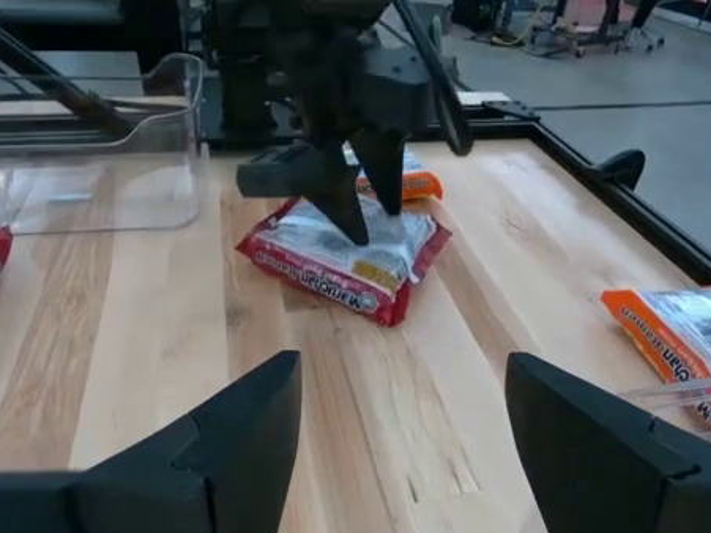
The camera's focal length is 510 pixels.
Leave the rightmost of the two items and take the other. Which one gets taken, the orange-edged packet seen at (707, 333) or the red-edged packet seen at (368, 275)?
The red-edged packet

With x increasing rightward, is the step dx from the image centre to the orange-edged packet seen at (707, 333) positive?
Yes

